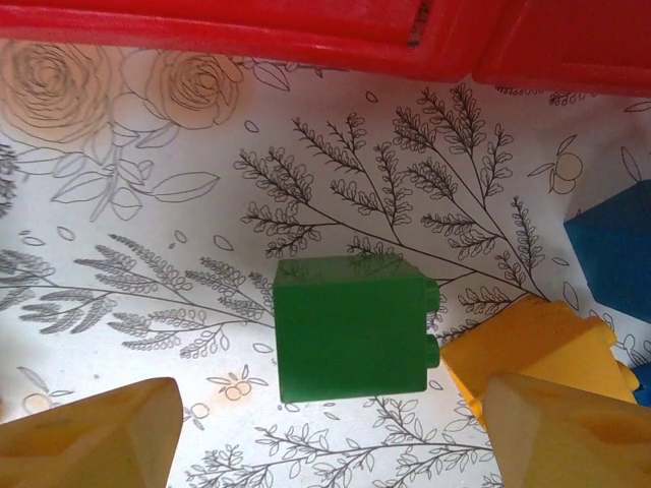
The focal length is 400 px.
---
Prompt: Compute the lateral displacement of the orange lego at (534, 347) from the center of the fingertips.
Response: right 5.7 cm

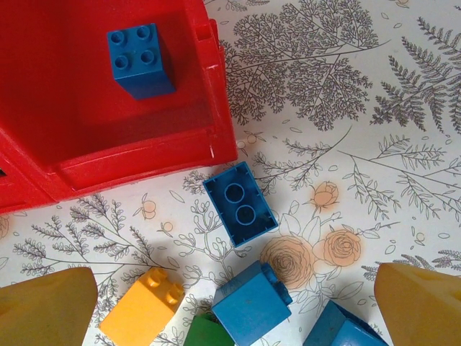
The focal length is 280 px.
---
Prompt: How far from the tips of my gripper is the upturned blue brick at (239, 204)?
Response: approximately 9.9 cm

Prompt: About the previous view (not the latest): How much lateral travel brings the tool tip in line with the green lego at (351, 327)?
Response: right 0.5 cm

